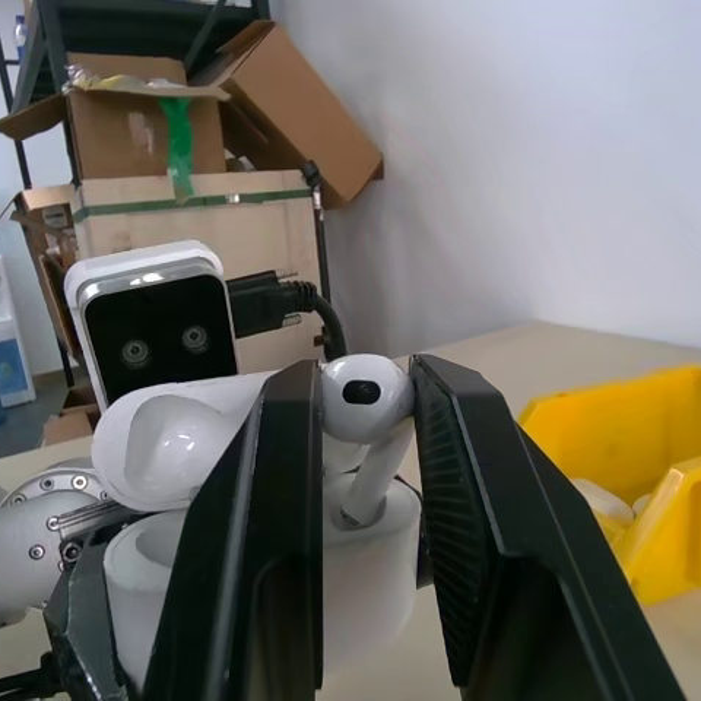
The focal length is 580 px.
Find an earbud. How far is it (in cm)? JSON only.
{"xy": [367, 390], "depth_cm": 9.3}
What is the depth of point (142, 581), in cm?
9.5
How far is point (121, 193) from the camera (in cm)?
99.7
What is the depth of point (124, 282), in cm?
16.9
